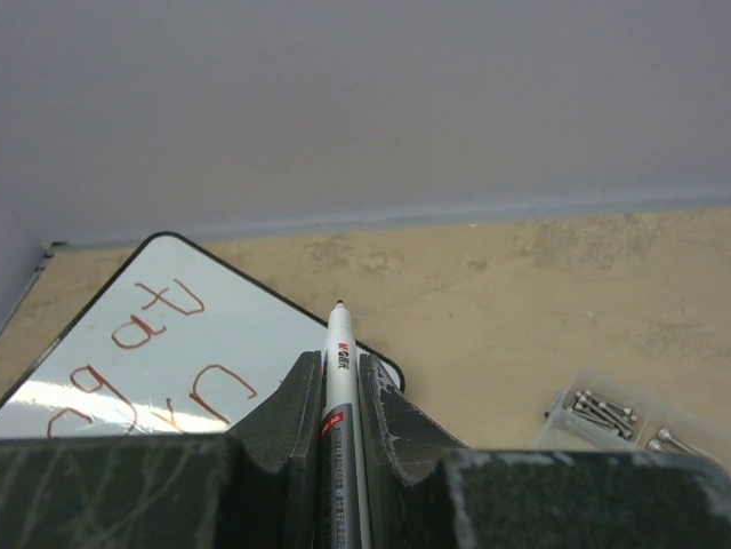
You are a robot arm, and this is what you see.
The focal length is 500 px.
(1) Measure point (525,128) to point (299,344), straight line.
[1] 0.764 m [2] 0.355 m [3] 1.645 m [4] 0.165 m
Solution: [2]
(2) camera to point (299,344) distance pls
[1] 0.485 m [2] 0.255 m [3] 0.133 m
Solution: [1]
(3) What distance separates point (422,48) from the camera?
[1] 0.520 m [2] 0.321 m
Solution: [1]
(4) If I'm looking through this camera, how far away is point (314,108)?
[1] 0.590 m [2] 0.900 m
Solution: [1]
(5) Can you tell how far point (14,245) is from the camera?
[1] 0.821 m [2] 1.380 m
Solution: [1]
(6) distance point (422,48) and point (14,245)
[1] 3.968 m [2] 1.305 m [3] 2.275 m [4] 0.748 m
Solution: [4]
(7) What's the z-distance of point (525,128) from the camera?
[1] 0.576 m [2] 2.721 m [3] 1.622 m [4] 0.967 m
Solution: [1]
